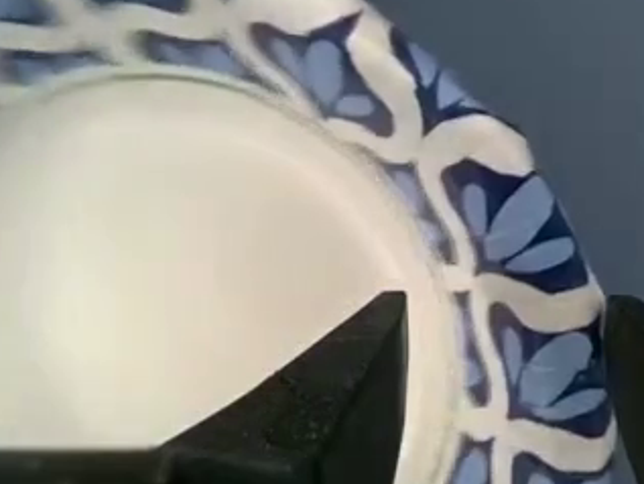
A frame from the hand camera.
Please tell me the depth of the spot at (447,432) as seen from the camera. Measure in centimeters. 13.4 centimeters
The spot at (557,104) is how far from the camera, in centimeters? 14.7 centimeters
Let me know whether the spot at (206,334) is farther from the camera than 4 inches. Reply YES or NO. YES
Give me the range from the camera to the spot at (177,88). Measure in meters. 0.137 meters
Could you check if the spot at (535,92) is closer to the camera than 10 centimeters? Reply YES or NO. NO
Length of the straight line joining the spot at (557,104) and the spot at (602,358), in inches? 2.7 inches
